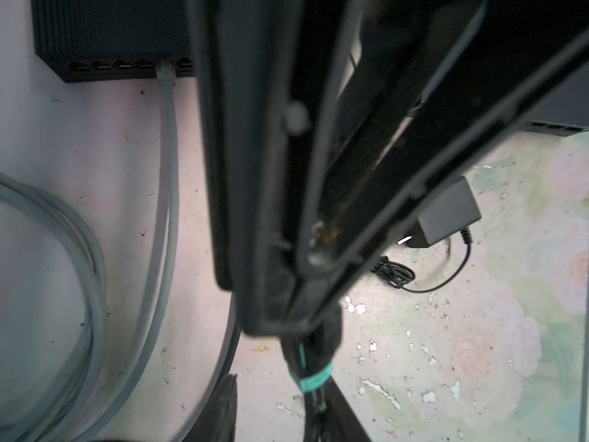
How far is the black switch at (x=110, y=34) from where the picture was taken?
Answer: 16.6 cm
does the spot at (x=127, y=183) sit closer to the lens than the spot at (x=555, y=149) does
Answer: Yes
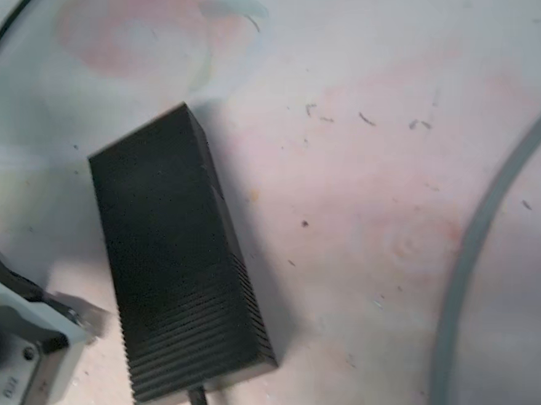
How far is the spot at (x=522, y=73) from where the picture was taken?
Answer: 22.9 cm
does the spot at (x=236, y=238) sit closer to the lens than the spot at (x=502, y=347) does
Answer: No
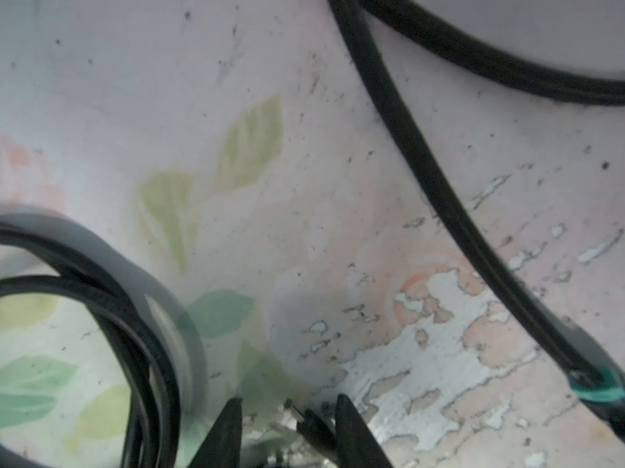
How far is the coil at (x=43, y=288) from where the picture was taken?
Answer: 7.2 cm
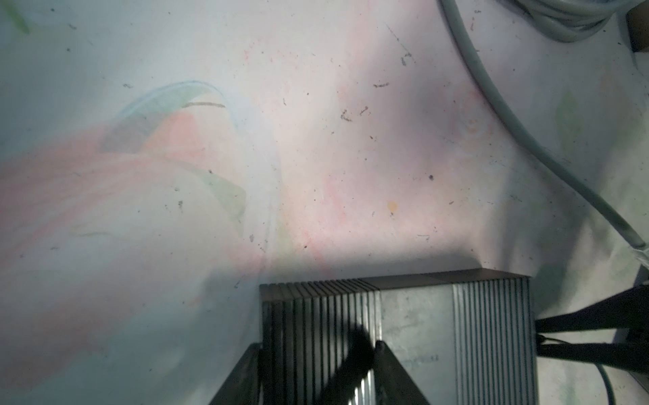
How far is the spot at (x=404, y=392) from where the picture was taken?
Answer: 6.6 cm
